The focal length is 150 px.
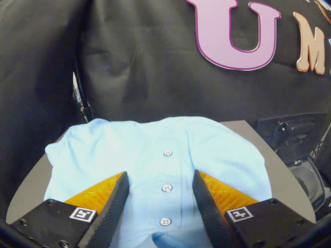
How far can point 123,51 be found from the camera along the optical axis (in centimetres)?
37.8

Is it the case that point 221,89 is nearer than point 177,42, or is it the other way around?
point 177,42

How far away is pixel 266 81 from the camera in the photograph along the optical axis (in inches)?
16.23

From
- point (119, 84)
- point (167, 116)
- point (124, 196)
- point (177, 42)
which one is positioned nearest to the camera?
point (124, 196)

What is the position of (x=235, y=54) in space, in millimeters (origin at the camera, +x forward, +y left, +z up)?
(368, -213, 243)

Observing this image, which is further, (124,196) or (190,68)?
(190,68)

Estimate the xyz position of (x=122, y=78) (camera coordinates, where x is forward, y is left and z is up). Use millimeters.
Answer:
(425, 132, 159)

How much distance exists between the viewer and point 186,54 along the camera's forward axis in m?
0.390

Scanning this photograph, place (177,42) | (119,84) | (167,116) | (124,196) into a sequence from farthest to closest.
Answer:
1. (167,116)
2. (119,84)
3. (177,42)
4. (124,196)

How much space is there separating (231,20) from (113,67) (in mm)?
403

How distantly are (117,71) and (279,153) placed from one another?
1.884 feet

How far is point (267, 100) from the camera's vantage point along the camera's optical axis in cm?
45.7

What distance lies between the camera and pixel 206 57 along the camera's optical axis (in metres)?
0.387

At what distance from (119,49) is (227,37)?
32.4cm

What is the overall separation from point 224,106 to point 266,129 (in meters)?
0.208

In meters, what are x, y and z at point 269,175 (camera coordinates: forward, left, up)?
(0.141, -0.131, -0.075)

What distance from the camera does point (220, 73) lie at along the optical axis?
0.417 meters

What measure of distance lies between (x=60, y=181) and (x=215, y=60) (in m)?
0.482

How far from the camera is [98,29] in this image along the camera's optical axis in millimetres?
326

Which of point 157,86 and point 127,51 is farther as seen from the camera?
point 157,86

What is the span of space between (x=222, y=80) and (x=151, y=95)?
23.5 centimetres

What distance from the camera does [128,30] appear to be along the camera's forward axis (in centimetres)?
33.9

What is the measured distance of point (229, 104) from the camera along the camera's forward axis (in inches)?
18.86
